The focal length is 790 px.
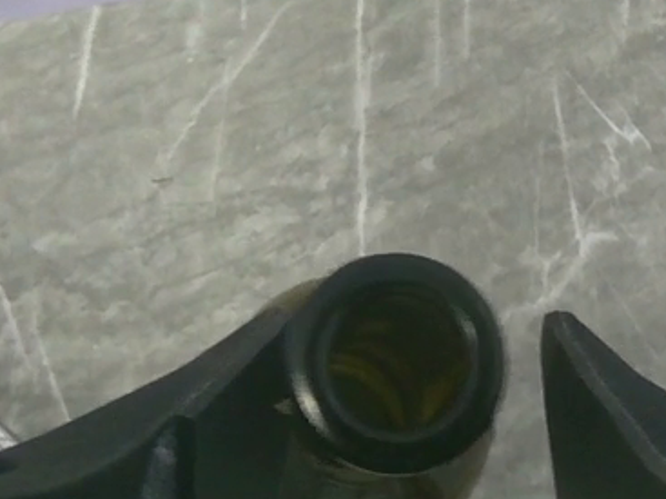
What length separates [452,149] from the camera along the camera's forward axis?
1.403ft

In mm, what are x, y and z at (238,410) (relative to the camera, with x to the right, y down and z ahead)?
(-12, 21, 108)

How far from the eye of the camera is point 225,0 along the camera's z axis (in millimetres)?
450

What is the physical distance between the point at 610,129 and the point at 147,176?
254 mm

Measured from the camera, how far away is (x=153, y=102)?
17.05 inches

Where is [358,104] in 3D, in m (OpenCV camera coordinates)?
(0.015, -0.080, 0.434)

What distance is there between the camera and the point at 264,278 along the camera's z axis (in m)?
0.407

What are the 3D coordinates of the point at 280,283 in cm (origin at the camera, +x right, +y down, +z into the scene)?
(-2.5, 1.7, 40.6)

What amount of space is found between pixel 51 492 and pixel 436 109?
0.388 metres

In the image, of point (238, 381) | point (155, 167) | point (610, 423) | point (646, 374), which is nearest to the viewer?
point (610, 423)

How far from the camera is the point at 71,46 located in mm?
441

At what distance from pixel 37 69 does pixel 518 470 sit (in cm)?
32.3

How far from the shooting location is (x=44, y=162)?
16.63 inches

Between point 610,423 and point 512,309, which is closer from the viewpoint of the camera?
point 610,423

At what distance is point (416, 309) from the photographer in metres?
0.111

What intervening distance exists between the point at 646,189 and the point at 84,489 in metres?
0.408

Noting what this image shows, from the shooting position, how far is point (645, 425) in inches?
3.35

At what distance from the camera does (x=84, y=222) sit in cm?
41.4

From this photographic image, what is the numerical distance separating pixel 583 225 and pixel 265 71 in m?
0.193

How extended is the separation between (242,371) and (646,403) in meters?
0.054

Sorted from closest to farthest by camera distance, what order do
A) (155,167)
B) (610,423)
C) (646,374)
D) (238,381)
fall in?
(610,423) → (238,381) → (646,374) → (155,167)

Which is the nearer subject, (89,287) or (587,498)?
(587,498)

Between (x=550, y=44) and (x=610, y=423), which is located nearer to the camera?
(x=610, y=423)
